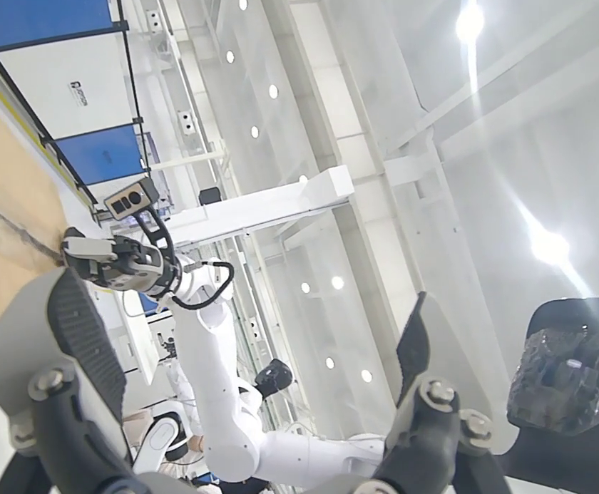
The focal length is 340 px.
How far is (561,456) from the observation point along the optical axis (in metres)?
0.427

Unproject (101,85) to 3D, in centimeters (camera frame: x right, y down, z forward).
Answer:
(-182.8, -151.8, 302.4)

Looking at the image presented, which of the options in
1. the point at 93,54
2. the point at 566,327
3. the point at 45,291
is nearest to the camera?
the point at 45,291

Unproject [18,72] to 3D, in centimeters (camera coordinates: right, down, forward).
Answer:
(-231.8, -147.2, 256.4)

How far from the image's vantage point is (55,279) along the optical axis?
0.088 meters

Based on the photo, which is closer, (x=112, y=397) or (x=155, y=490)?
(x=155, y=490)

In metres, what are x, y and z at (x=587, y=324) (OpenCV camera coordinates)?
(0.400, 0.109, 0.499)

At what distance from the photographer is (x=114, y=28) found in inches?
100.10

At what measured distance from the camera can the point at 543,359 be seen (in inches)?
20.06

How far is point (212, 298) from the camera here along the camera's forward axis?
463 millimetres

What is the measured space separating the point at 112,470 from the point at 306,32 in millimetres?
6531

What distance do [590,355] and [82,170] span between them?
5.102 meters

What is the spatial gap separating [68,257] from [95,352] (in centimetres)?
29.5

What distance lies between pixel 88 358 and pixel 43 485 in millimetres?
30

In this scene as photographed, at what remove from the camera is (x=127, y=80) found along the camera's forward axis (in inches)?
121.55

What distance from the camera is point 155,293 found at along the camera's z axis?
0.428m

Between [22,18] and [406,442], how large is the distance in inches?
131.42

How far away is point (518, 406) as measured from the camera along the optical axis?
19.35 inches

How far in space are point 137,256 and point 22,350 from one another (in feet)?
1.076

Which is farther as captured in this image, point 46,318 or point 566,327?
point 566,327

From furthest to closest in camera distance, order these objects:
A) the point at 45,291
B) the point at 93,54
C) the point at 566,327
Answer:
the point at 93,54
the point at 566,327
the point at 45,291

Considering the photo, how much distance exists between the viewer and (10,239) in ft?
0.706

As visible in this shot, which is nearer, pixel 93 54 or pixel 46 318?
pixel 46 318
